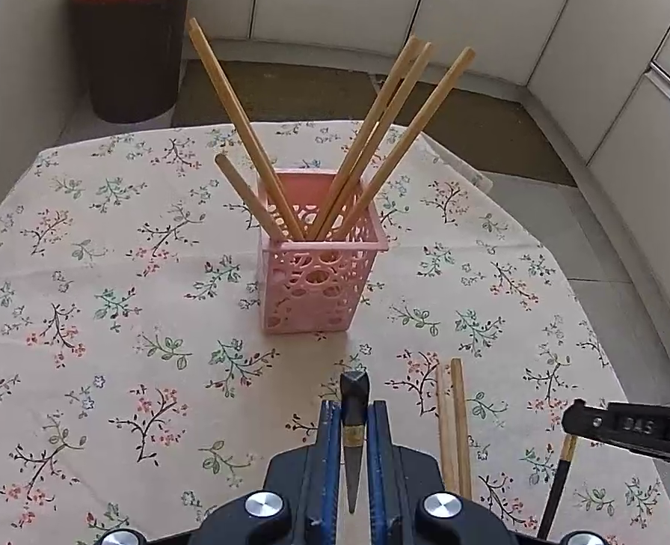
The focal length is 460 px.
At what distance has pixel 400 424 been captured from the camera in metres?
0.32

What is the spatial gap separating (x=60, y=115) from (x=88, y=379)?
0.80 m

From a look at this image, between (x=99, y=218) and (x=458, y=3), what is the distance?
3.454 ft

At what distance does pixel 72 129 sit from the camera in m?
0.86

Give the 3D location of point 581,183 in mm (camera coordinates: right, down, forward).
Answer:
(639, -241, 1070)

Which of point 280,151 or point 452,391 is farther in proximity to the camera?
point 280,151

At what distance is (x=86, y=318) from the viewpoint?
0.32 m

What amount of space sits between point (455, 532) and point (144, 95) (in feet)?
3.29

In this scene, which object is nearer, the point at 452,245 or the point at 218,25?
the point at 452,245

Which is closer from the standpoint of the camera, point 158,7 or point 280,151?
point 280,151

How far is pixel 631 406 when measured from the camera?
0.17 m

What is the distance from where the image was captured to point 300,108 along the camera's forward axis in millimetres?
1031

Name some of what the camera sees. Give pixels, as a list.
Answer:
- black chopstick (355, 451)

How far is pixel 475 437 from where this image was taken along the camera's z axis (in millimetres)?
320

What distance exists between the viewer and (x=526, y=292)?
1.397 feet

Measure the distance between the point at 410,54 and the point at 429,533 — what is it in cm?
30.2

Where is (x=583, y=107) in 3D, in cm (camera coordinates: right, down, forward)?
(62.3, -43.1, 99.8)

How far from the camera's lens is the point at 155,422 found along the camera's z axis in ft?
0.93
